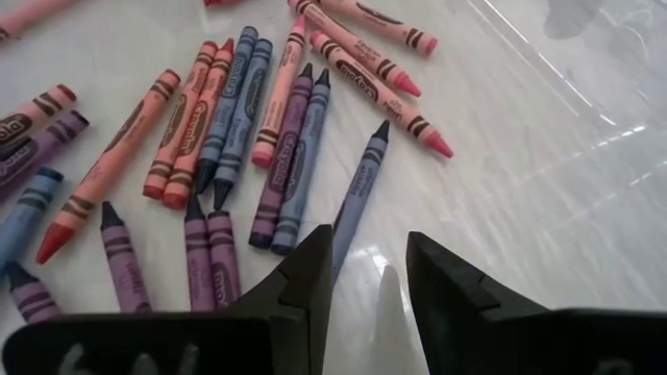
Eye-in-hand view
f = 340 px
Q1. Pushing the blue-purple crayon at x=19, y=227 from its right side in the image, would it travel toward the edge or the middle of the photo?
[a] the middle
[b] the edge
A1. [b] the edge

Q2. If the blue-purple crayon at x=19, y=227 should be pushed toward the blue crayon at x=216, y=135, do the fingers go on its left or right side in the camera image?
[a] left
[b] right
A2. [a] left

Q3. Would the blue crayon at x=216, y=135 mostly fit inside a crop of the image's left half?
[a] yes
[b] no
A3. [a] yes

